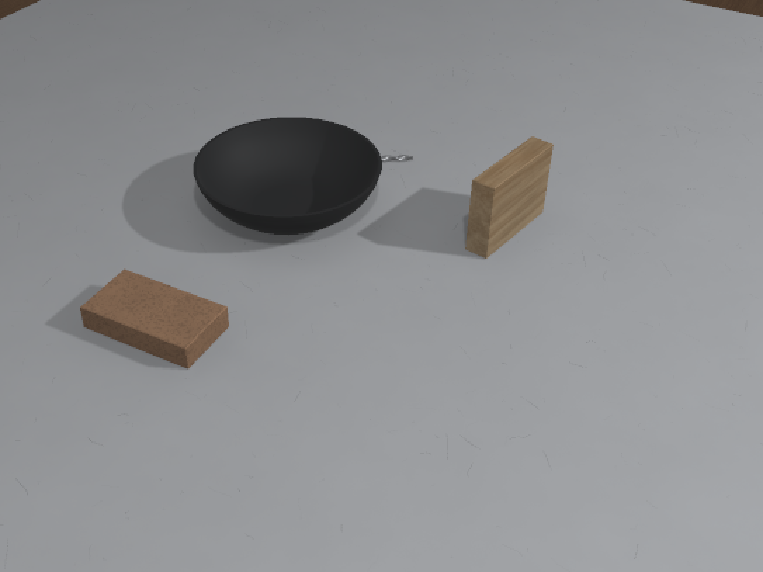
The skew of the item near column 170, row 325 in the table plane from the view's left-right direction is 27°.
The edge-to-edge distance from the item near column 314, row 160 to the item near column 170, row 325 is 0.086 m.
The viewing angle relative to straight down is 52°.
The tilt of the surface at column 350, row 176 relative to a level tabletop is 43°.
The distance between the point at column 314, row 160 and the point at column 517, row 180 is 0.205 m.
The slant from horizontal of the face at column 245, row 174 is 37°.
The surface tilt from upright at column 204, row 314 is 90°.
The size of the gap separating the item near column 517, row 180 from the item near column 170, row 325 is 0.217 m.
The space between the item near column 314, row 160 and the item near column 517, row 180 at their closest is 0.083 m.
